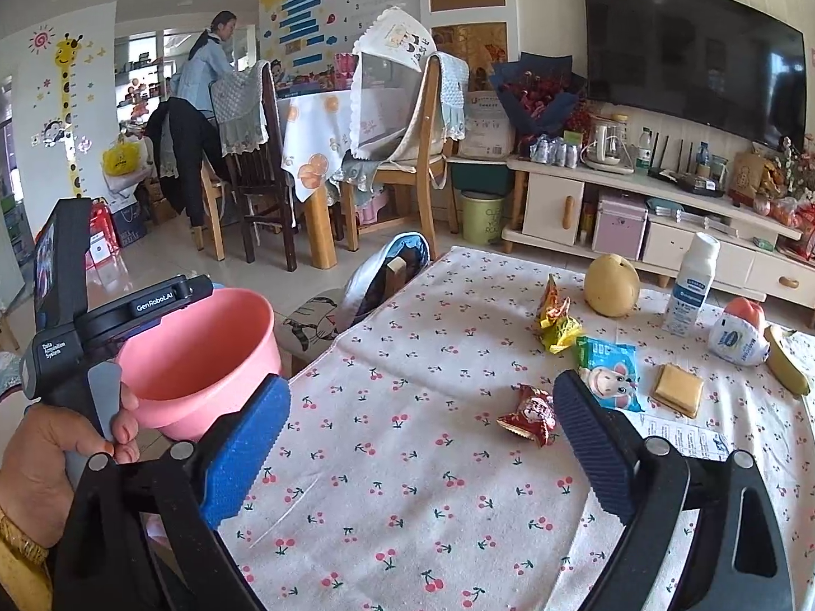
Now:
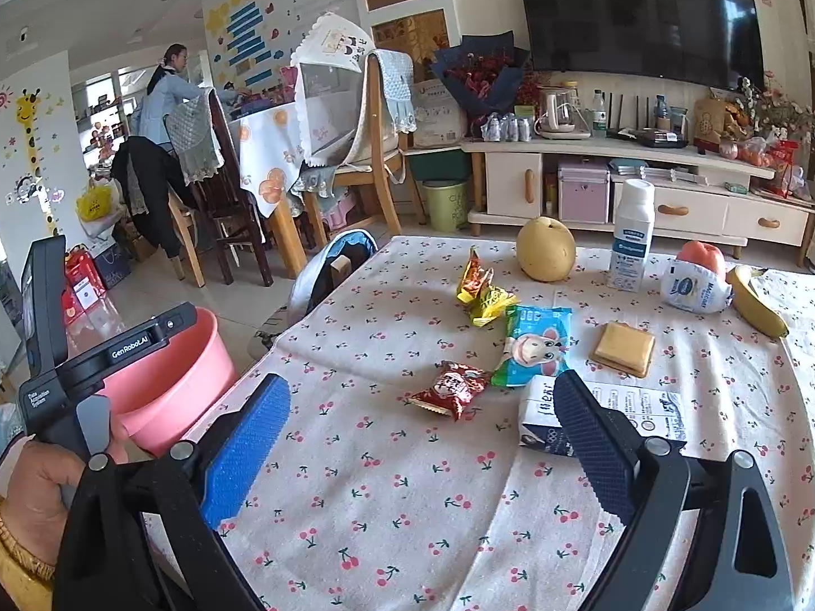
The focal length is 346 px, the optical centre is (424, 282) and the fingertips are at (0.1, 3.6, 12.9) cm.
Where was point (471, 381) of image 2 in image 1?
[552, 408]
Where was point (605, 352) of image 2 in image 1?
[664, 392]
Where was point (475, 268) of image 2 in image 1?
[555, 296]
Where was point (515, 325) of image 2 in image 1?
[589, 357]
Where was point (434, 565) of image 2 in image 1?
[518, 585]
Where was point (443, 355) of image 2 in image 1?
[518, 378]
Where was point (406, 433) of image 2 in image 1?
[489, 455]
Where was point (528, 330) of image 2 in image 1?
[600, 363]
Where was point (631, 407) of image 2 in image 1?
[693, 444]
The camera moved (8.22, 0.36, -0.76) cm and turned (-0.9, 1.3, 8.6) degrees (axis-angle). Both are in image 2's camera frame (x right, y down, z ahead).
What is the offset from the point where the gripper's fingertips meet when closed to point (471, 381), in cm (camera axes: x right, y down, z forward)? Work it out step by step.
In image 1: (552, 408)
Lens distortion: too large to triangulate
Depth ≈ 28.5 cm
Right of the camera ≈ 4.0 cm
Down from the camera ≈ 8.5 cm
From the fingertips = (right, down, depth) − fingertips = (4.0, 8.5, 28.5) − (0.1, 3.6, 12.9) = (3.9, 4.9, 15.6) cm
Between the fingers? no
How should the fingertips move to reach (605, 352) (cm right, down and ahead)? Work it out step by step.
In image 1: (664, 392)
Lens distortion: too large to triangulate
Depth ≈ 29.3 cm
Right of the camera ≈ 17.3 cm
Down from the camera ≈ 6.7 cm
From the fingertips = (right, down, depth) − fingertips = (17.3, 6.7, 29.3) − (0.1, 3.6, 12.9) = (17.2, 3.1, 16.4) cm
Between the fingers? no
